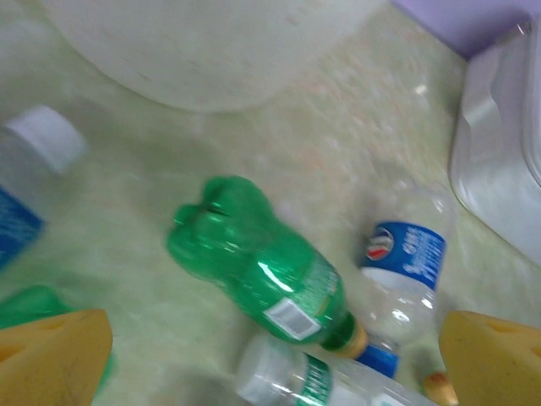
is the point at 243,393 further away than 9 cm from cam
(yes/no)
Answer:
Yes.
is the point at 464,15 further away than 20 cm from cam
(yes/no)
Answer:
Yes.
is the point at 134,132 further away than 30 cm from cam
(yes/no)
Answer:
No.
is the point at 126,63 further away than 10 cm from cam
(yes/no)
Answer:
Yes.
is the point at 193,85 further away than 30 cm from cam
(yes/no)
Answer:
No.
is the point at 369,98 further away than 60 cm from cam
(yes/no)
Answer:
No.
